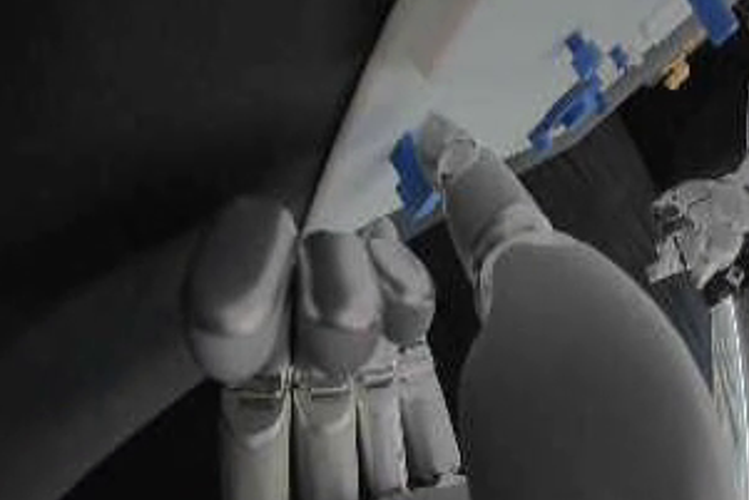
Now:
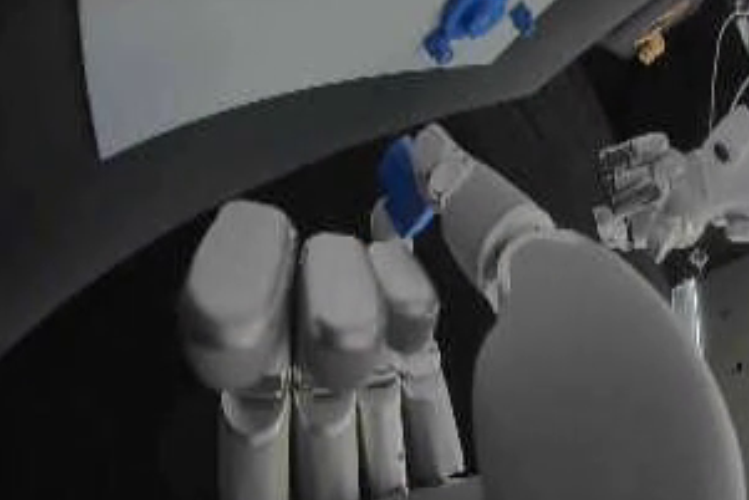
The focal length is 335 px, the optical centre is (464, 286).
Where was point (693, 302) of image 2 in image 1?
[729, 318]
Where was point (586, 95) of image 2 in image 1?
[621, 133]
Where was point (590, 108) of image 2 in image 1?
[622, 139]
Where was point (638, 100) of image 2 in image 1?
[666, 126]
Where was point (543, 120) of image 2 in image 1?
[580, 158]
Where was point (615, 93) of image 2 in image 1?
[644, 120]
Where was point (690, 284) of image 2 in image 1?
[727, 302]
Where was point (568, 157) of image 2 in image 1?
[605, 192]
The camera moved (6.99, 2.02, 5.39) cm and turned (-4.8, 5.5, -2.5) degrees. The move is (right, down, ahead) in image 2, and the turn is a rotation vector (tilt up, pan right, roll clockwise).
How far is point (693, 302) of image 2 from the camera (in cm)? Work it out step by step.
Match in image 1: (729, 318)
Lens distortion: too large to triangulate
Depth by eye: about 245.8 cm
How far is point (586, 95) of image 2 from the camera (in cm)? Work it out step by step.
Match in image 1: (621, 133)
Lens distortion: too large to triangulate
Depth by eye: about 205.3 cm
